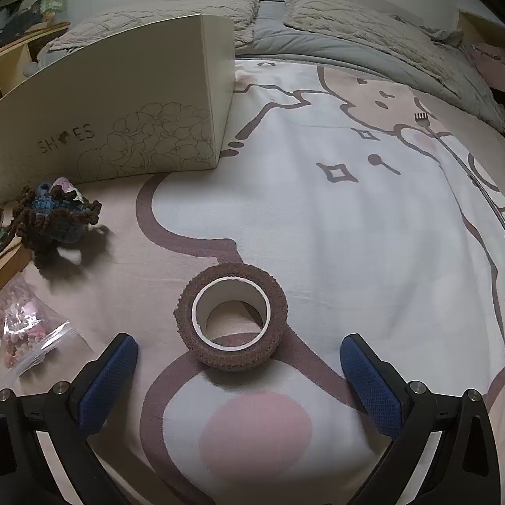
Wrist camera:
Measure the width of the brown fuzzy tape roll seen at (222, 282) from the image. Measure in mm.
Approximately 41 millimetres
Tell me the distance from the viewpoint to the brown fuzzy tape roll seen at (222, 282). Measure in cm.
Approximately 9.4 centimetres
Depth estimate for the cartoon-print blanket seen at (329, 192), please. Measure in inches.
Approximately 5.8 inches
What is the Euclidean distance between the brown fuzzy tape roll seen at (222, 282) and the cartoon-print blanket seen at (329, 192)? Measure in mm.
Approximately 103 millimetres
